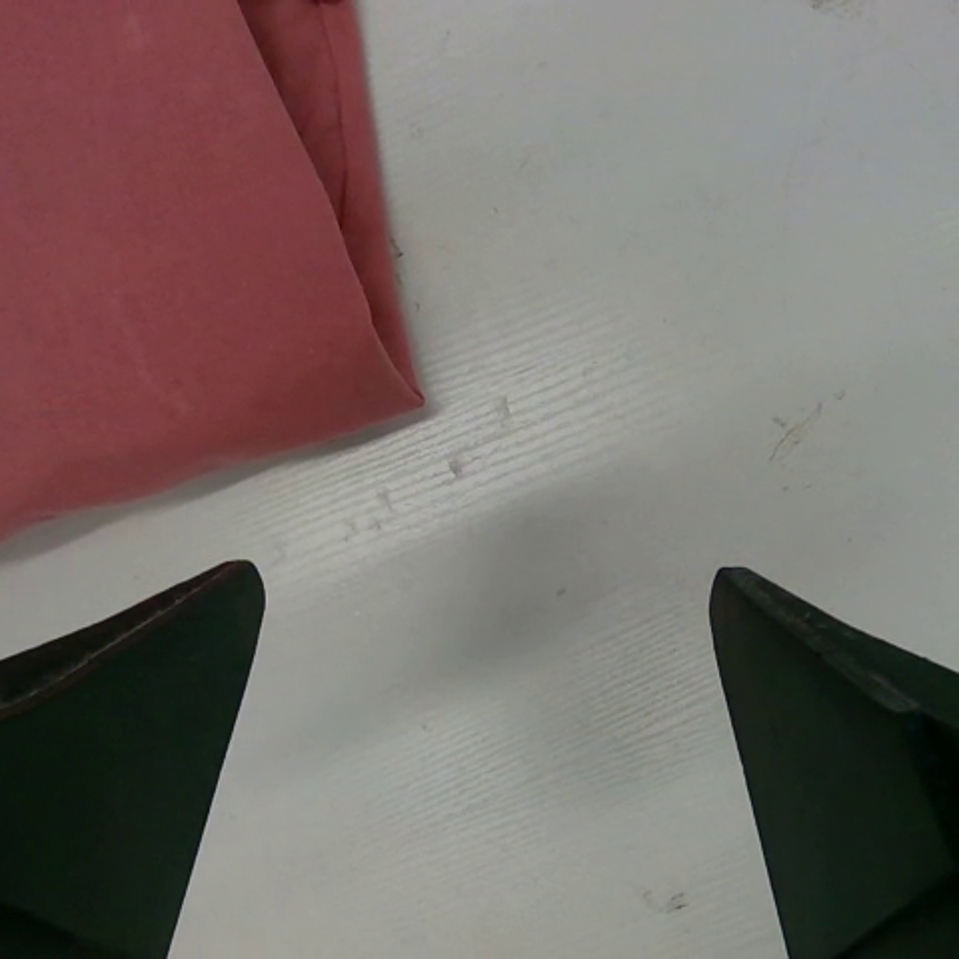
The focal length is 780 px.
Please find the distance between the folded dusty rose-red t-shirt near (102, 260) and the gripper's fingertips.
My estimate: 0.180 m.
